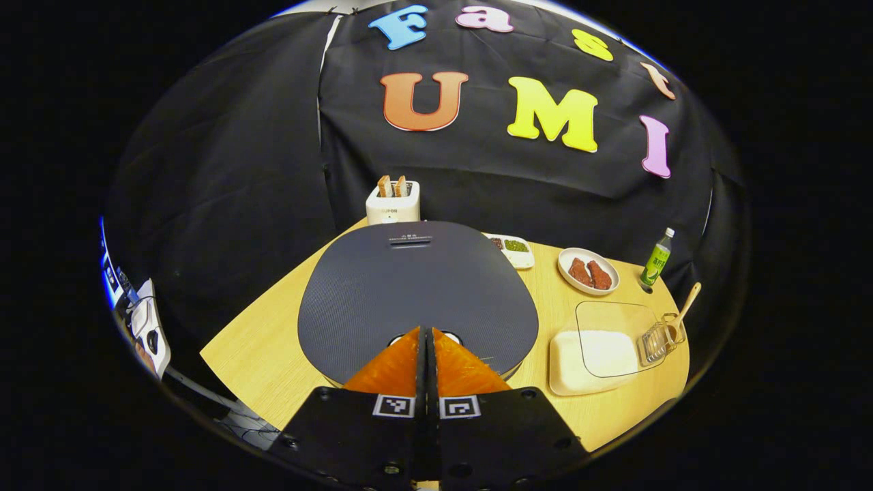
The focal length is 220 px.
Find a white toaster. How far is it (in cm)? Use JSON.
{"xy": [393, 206], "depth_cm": 44.3}
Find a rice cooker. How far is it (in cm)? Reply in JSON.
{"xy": [416, 290], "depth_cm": 17.5}
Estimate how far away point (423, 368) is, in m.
0.094
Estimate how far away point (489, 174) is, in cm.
65.4
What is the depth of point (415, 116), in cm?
58.6
